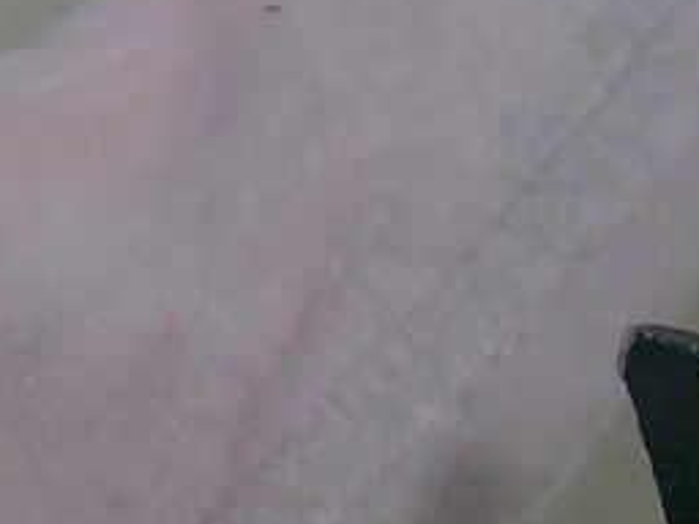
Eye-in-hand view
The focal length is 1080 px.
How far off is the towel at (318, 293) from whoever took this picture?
Close to 15.3 centimeters.
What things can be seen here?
A pale, pinkish-grey cloth-like surface, a dark gripper finger, and bits of a greenish-grey background at the corners.
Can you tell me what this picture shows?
It is a blurry close-up of a pale greyish-pink surface that looks like soft fabric, with a dark gripper finger poking in at the lower right.
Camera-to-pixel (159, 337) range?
Somewhere near 14.7 centimeters.
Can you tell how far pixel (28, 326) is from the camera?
About 14.8 centimeters from the camera.
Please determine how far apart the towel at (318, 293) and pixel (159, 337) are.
Close to 2.3 centimeters.
